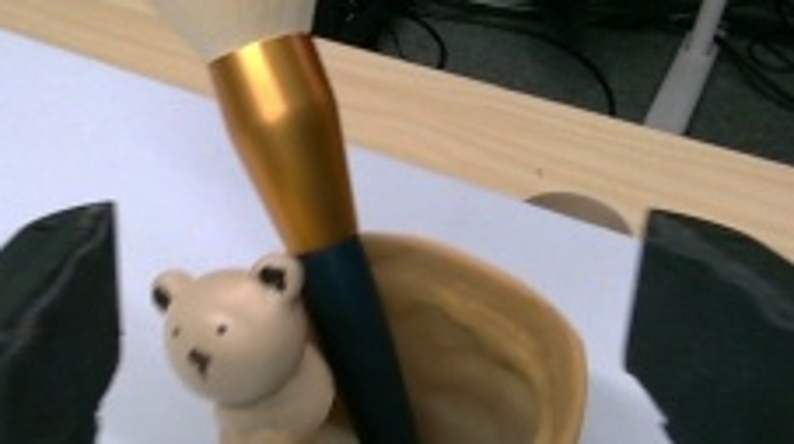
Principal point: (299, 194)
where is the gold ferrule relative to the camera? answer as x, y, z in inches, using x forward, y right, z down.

(6.3, -0.2, -0.9)

